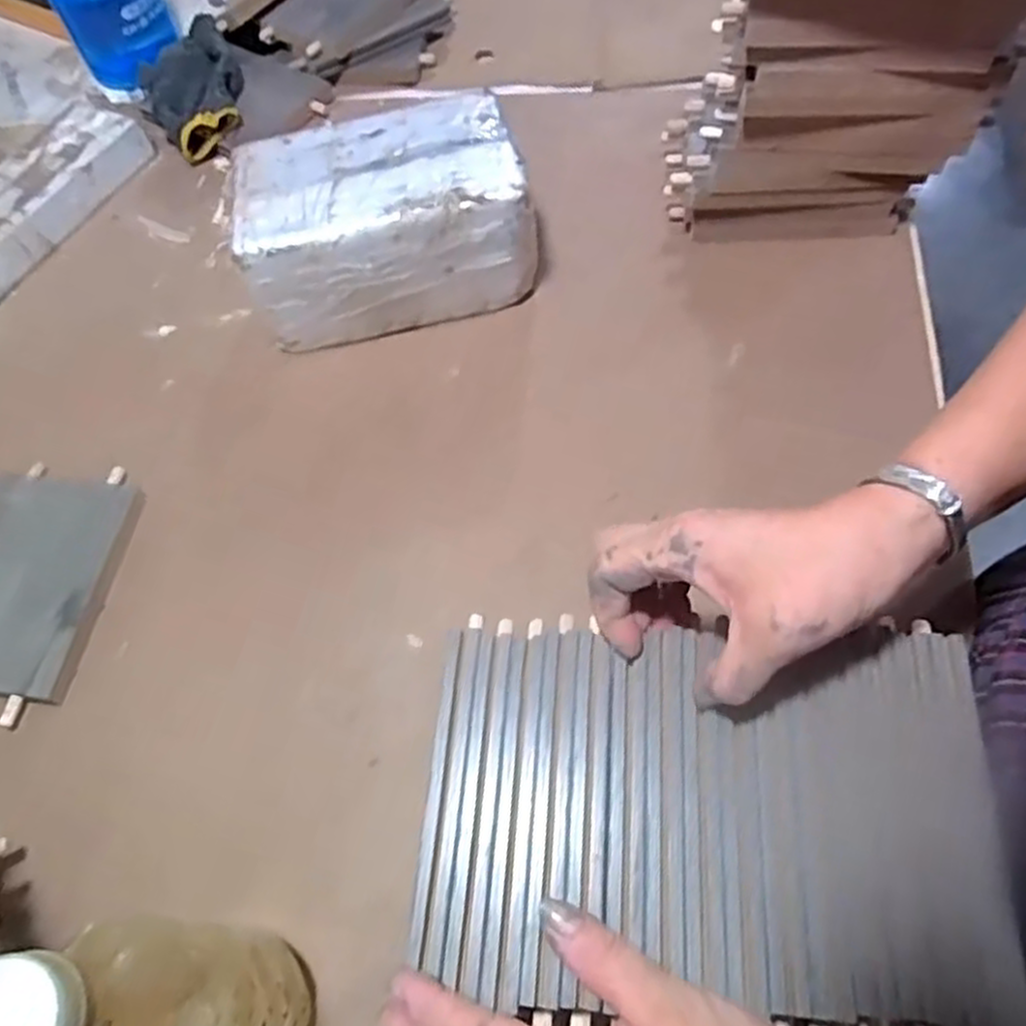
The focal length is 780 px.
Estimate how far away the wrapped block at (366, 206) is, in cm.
59.0
